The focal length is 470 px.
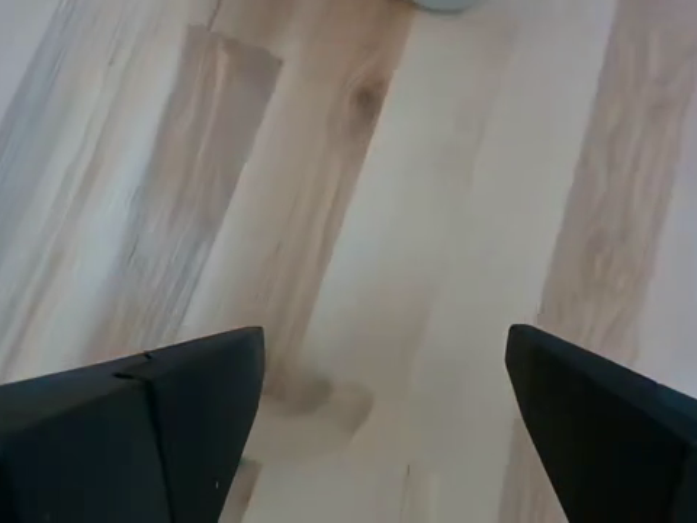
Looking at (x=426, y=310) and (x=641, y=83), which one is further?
(x=641, y=83)

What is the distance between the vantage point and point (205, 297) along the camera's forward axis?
177 mm

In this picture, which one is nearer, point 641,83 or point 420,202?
point 420,202

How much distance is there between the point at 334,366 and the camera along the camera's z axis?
0.593 feet

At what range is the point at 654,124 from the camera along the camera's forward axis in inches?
8.55

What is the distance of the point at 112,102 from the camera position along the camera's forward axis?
0.181m

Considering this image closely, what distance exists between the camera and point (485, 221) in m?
0.198

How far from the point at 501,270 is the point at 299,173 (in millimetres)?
92

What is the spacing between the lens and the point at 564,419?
3.32 inches

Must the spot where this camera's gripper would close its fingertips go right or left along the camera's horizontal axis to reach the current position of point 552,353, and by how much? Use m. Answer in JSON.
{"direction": "right", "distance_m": 0.029}

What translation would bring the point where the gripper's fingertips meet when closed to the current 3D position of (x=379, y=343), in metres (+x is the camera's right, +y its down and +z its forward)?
(0.003, 0.012, 0.075)

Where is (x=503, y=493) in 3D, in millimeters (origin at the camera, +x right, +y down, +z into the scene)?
(61, 91, 184)

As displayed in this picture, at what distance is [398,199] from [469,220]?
0.103 ft

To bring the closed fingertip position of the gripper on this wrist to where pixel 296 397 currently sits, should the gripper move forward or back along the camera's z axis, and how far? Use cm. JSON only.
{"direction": "forward", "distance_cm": 6.7}

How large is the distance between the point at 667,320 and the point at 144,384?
0.716 feet

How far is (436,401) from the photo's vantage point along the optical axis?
18.5cm

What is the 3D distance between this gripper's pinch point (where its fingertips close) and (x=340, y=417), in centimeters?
8.0

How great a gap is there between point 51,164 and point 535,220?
19.4 centimetres

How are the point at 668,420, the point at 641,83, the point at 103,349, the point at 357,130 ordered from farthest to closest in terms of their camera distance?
the point at 641,83, the point at 357,130, the point at 103,349, the point at 668,420

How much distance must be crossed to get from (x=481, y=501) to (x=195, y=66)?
8.13 inches

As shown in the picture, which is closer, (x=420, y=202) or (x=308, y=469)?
(x=308, y=469)

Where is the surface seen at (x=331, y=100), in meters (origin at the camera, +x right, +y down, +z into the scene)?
(-0.007, -0.066, 0.195)

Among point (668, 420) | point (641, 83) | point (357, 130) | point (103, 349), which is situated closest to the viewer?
point (668, 420)

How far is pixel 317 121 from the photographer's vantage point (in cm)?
19.3

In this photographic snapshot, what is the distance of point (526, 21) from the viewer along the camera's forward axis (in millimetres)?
214

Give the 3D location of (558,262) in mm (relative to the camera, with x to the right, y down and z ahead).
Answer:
(89, 0, 201)

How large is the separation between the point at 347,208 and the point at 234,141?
2.05 inches
